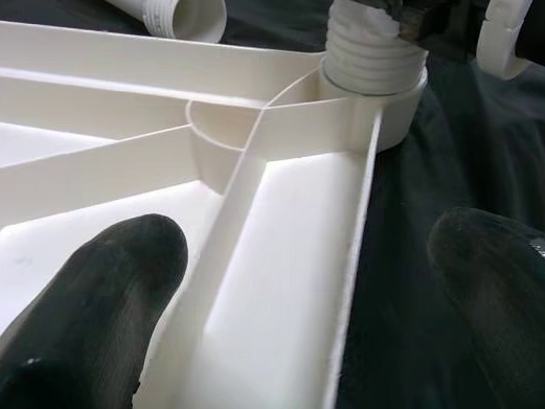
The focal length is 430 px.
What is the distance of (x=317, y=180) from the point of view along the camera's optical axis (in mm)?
191

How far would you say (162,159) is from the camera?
0.627 ft

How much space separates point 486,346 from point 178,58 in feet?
0.65

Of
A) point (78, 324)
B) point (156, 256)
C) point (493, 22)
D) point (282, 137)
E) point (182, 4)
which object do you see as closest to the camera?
point (78, 324)

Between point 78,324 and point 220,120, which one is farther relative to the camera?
point 220,120

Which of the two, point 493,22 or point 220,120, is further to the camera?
point 220,120

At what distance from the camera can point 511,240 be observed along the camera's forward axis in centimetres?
7.5

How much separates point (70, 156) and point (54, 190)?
18 millimetres

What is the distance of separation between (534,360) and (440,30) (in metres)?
0.13

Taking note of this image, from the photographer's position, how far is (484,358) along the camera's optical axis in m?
0.08

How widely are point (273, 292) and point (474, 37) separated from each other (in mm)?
116

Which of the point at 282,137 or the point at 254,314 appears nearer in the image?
the point at 254,314

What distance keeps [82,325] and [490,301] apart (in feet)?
0.23

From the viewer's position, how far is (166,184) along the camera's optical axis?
20.2 centimetres

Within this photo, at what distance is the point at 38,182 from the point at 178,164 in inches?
2.30

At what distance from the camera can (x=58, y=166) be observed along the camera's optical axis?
0.17 metres

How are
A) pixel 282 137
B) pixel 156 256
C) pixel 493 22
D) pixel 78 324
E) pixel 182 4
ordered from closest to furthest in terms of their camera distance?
pixel 78 324 → pixel 156 256 → pixel 493 22 → pixel 282 137 → pixel 182 4

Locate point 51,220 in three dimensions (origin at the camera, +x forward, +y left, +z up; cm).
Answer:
(18.0, 9.4, -0.7)

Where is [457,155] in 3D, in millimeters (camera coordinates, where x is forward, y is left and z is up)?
(229, -101, 27)

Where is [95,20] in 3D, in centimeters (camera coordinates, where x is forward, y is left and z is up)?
(30.4, 12.7, 13.3)

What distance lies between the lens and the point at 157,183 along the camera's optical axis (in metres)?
0.20

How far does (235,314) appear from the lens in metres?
0.14

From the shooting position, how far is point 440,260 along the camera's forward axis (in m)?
0.10
